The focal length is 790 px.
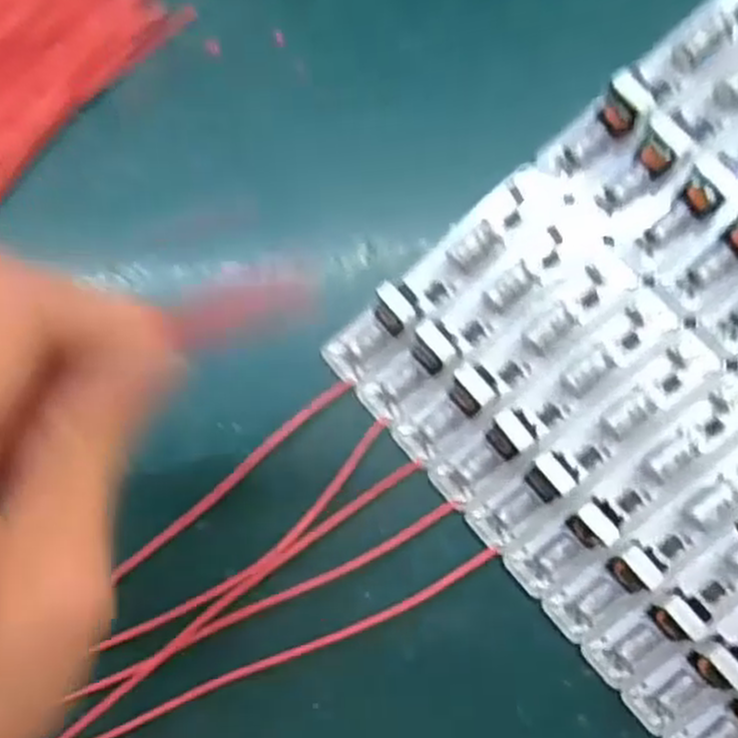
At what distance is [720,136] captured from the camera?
8.93 inches

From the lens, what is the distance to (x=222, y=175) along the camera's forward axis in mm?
245

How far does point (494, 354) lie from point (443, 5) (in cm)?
10.1

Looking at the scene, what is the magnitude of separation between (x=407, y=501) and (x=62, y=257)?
12.7 centimetres

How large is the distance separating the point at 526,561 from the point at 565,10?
0.494 feet

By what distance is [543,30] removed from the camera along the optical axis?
0.793 ft

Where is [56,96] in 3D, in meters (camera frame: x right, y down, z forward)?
(-0.097, -0.079, 0.249)

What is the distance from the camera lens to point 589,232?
0.225 m

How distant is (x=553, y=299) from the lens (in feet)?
0.726

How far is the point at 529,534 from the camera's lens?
20.9 cm

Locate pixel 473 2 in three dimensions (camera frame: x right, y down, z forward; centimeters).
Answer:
(2.6, -9.7, 24.5)

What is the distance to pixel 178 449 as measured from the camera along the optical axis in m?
0.221

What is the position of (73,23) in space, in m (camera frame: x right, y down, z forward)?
(-0.091, -0.100, 0.252)

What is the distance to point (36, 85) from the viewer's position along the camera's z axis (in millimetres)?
250

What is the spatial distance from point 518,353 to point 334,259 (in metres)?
0.059

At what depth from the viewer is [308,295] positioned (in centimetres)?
23.4

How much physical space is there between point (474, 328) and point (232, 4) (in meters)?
0.122
